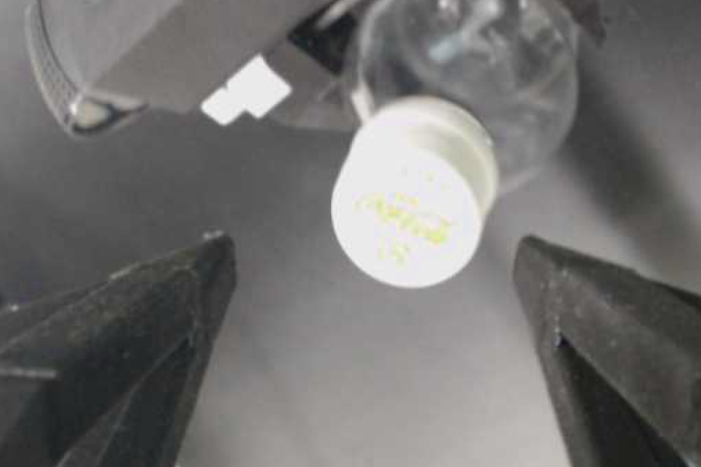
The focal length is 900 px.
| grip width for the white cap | 3.2 cm. |
